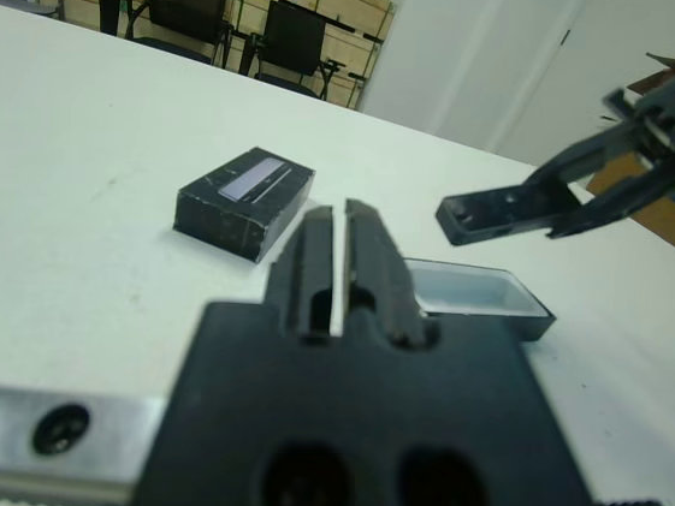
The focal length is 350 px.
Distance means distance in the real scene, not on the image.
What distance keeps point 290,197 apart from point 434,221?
0.13 meters

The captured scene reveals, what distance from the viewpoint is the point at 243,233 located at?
0.15m

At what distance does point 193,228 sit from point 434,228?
6.66 inches

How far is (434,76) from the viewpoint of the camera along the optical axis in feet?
5.58

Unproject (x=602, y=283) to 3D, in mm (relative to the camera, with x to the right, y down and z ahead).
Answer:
(212, 24, 286)

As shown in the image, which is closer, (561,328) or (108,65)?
(561,328)

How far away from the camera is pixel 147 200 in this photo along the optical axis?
16.9 cm

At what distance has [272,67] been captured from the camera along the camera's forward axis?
4.474 feet

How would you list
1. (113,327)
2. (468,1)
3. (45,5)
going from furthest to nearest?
(468,1), (45,5), (113,327)

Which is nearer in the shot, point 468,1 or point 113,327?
point 113,327

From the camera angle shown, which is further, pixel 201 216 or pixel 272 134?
pixel 272 134

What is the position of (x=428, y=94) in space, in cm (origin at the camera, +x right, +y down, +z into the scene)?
(45.3, -78.8, 174.2)

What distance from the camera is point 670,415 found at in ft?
0.57

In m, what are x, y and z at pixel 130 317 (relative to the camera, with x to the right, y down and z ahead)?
(-0.067, 0.021, 0.114)

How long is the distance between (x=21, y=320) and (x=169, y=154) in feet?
0.46

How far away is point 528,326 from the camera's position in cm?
17.8

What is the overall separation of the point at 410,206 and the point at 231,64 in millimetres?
1349

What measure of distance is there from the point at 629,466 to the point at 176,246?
0.20m

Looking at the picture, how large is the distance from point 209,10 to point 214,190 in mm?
1383

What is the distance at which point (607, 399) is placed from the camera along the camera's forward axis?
0.17 m

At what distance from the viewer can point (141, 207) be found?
16.2 cm

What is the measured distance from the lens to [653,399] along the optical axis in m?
0.18

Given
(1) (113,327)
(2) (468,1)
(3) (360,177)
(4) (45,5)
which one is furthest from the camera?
(2) (468,1)
